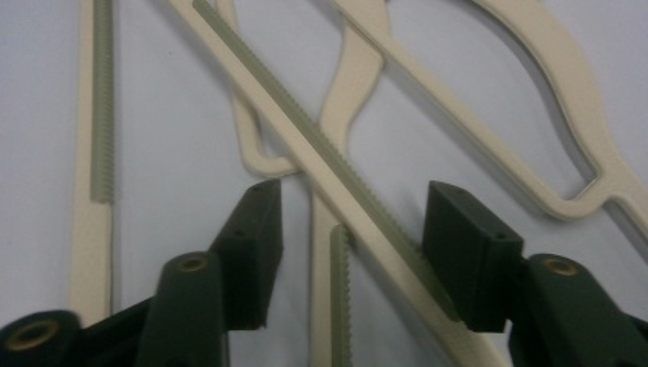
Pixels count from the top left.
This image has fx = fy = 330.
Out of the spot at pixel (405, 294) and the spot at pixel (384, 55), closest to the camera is the spot at pixel (405, 294).
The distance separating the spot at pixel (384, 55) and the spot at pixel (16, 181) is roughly 14.9 centimetres.
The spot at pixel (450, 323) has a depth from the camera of 8.3 centimetres.
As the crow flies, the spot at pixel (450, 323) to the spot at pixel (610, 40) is 15.0 centimetres.
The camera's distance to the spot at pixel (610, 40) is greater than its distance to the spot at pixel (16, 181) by 2.6 centimetres.
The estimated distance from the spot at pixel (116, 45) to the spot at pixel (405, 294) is 15.4 centimetres.
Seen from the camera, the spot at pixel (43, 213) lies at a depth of 11.6 centimetres.
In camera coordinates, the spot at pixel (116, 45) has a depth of 14.3 centimetres.
